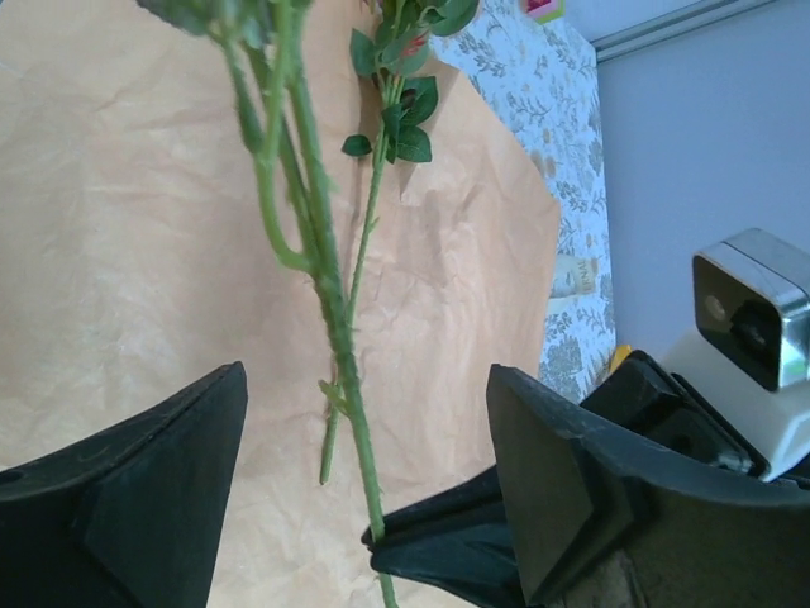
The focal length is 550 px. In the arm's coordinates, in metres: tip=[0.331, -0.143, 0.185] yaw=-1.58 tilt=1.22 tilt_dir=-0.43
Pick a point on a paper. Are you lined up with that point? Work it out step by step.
Paper: pixel (62, 278)
Spot straight below the gripper: (108, 383)
Gap right in the picture ≈ -0.024 m
Gap up in the picture ≈ 0.047 m
Picture right, in the arm's axes = (cos(yaw), sin(yaw)) = (cos(-1.58), sin(-1.58)) = (-0.009, -1.000)
Picture up, in the arm's axes = (-sin(yaw), cos(yaw)) = (1.000, -0.009)
Move = gap right × picture right + gap up × picture up = -0.024 × (-0.009, -1.000) + 0.047 × (1.000, -0.009) = (0.047, 0.024) m
Goal = tip + move = (0.331, -0.143) + (0.047, 0.024) = (0.378, -0.119) m
Distance to move = √(0.047² + 0.024²) = 0.053 m
Lined up (within 0.02 m)? 0.053 ≥ 0.02, so no
